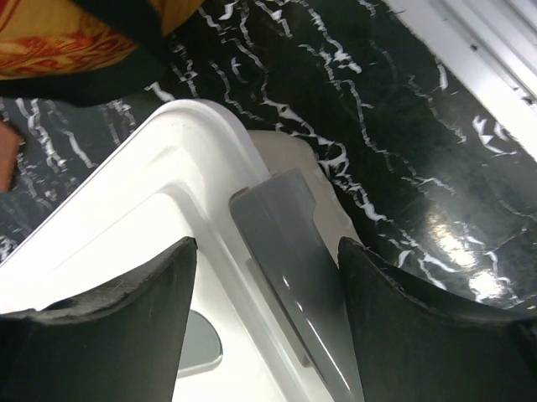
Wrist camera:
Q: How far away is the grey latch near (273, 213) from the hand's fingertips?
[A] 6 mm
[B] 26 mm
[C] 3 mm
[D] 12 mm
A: B
